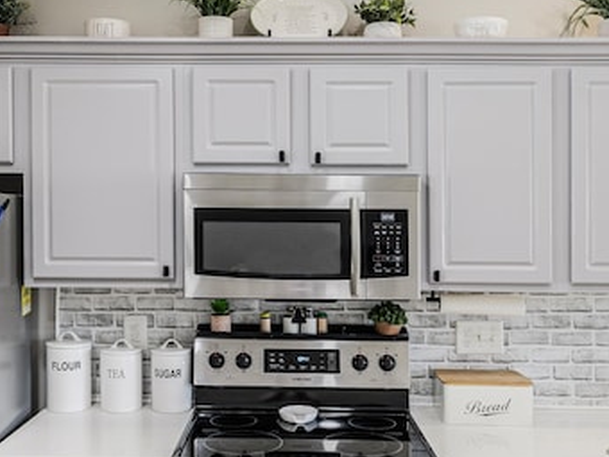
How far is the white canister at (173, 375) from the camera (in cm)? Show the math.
Opposite edges: (170, 337), (170, 413)
Physical span ≈ 27.0 cm
Span in the image = 413 - 337 = 76 px
Focal length ≈ 730 px
Distance from the camera = focal length · physical span / span in the image = 730 · 27.0 / 76 = 259.3 cm
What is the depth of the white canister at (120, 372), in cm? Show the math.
Opposite edges: (120, 340), (120, 413)
Physical span ≈ 25.9 cm
Span in the image = 413 - 340 = 73 px
Distance from the camera = focal length · physical span / span in the image = 730 · 25.9 / 73 = 259.0 cm
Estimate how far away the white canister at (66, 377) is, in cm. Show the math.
Opposite edges: (68, 331), (68, 413)
Physical span ≈ 28.8 cm
Span in the image = 413 - 331 = 82 px
Distance from the camera = focal length · physical span / span in the image = 730 · 28.8 / 82 = 256.4 cm
